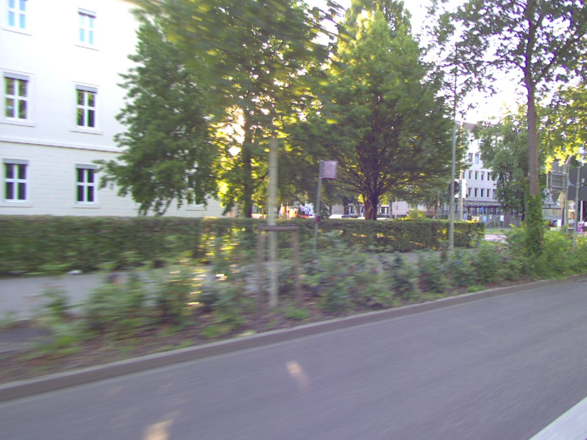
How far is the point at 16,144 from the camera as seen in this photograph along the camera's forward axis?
852 inches

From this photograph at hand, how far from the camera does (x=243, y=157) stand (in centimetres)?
1519

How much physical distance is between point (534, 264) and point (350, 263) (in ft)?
18.4

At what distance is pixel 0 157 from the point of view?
840 inches

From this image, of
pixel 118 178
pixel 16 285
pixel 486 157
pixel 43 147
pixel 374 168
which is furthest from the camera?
pixel 486 157

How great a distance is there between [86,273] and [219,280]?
4250mm

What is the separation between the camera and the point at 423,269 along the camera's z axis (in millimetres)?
7952

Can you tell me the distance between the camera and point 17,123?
21.6 metres

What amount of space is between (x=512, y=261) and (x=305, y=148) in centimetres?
695

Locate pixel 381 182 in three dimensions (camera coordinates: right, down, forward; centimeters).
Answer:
(456, -188, 2117)

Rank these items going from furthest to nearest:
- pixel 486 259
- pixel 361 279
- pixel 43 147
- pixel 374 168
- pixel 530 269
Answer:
pixel 43 147 > pixel 374 168 > pixel 530 269 > pixel 486 259 > pixel 361 279

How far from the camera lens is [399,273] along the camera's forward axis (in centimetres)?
904

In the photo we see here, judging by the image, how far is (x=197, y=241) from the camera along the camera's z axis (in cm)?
1207

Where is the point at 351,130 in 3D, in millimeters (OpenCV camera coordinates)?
(2154, -3186, 15226)

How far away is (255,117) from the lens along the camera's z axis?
19.4ft

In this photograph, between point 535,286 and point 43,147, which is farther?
point 43,147

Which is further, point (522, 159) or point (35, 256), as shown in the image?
point (522, 159)

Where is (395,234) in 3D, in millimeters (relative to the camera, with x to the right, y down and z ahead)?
(3991, 546, 15896)

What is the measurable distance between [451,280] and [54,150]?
2139 centimetres

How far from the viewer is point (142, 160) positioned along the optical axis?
15.5m

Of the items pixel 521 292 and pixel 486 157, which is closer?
pixel 521 292

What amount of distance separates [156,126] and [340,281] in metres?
8.93

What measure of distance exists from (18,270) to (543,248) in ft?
41.6
